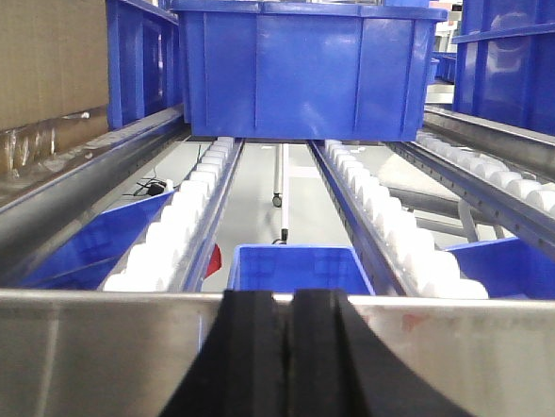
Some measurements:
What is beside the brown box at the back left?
A blue bin

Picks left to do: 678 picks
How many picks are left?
There are 678 picks left.

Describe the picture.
A metal rack with rows of white rollers leads back to blue plastic bins, with a brown box at the left and dark gripper fingers blurred at the bottom.

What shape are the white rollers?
The white rollers are short and rounded, like small wheels.

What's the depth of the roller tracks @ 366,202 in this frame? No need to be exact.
400 mm

